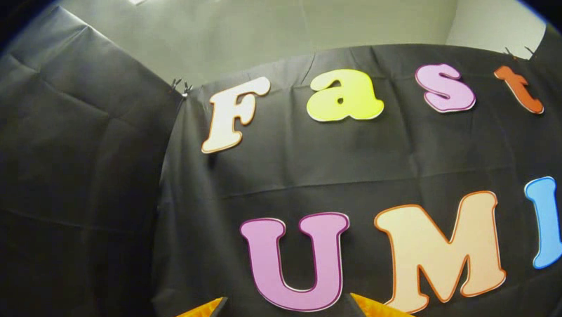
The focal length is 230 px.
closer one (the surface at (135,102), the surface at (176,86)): the surface at (135,102)
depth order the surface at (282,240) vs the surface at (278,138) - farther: the surface at (278,138)
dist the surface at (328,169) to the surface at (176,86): 0.807 metres
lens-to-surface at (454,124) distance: 0.495 metres
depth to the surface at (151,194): 0.656 metres
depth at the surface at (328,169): 0.560 metres
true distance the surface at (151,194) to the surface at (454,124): 0.971 metres
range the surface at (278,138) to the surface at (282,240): 0.324 metres
